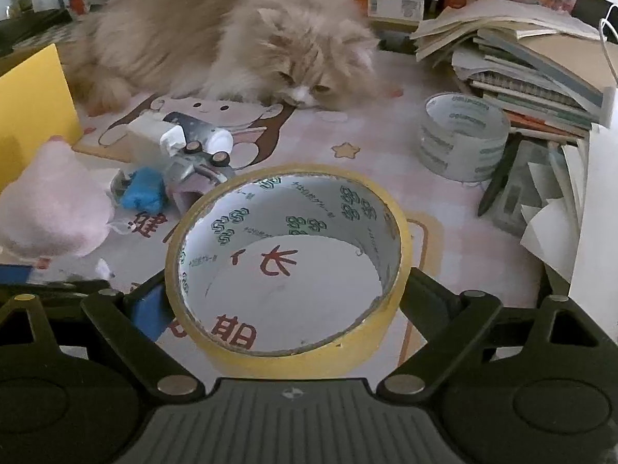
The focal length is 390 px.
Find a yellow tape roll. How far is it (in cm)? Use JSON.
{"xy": [248, 208], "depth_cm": 14.9}
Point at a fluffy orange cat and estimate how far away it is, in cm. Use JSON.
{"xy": [292, 38], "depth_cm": 37.2}
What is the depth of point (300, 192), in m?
0.150
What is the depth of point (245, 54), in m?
0.409
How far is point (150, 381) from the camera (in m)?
0.055
